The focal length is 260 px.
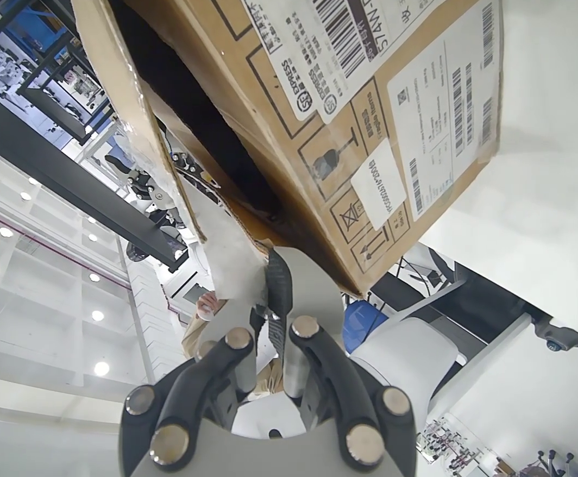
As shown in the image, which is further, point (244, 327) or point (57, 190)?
point (57, 190)

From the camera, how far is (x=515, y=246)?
10.84 inches

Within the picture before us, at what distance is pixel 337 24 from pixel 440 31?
6.6cm

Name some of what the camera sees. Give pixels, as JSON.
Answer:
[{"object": "clear tape strip", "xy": [234, 271]}]

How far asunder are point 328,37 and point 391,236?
12.7cm

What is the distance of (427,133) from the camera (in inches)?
6.11

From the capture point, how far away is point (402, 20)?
0.364 feet

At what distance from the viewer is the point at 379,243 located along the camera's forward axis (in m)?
0.179

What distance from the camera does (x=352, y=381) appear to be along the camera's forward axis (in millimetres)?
67

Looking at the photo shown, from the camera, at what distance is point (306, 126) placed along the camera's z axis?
109 mm

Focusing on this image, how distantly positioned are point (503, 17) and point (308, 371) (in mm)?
221

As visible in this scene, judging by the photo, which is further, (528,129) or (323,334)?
(528,129)

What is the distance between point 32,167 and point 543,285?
97.6cm

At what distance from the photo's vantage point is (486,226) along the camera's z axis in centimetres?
29.0

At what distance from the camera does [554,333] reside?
0.771 m

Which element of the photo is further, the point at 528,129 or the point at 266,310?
the point at 528,129

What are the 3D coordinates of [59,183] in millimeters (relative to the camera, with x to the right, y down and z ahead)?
(-581, -139, 627)

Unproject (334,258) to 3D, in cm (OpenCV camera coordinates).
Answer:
(2.8, 1.4, 16.5)
